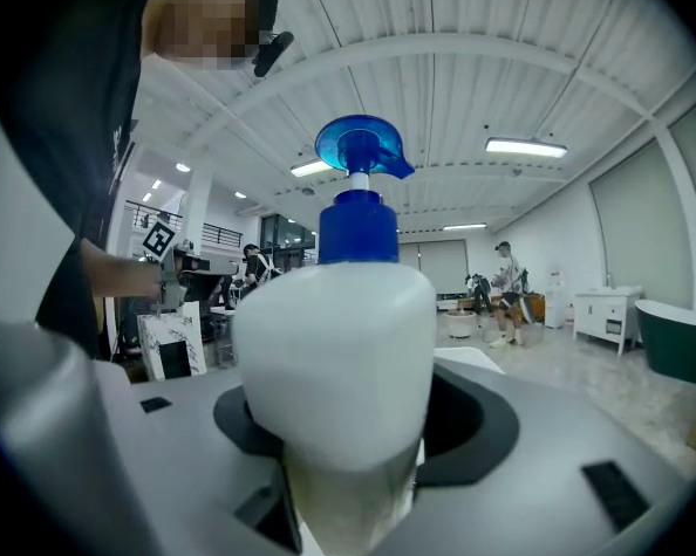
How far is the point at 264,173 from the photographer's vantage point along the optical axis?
2.51 m

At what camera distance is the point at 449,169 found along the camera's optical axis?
218.7cm

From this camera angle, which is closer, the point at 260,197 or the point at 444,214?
the point at 260,197

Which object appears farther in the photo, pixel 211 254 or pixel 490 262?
pixel 211 254

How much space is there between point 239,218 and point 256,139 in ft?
28.28

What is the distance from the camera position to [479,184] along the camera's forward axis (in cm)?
258.3

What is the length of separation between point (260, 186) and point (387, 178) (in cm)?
224.9

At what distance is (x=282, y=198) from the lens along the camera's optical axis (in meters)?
3.38

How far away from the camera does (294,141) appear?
184.3 cm

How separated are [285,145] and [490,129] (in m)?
2.60

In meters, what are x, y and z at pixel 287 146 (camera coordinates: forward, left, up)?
(1.944, 0.821, 1.709)

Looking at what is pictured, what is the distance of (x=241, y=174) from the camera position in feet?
7.92

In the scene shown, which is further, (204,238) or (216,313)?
(204,238)

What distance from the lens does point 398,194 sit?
3314 millimetres

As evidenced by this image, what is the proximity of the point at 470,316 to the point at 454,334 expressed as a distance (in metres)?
0.44

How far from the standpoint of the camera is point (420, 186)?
2.93 m

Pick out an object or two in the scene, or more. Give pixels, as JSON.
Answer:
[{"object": "white pump bottle", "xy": [335, 356]}]

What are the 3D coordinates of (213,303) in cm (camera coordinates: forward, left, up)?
(240.9, 207.8, -41.4)
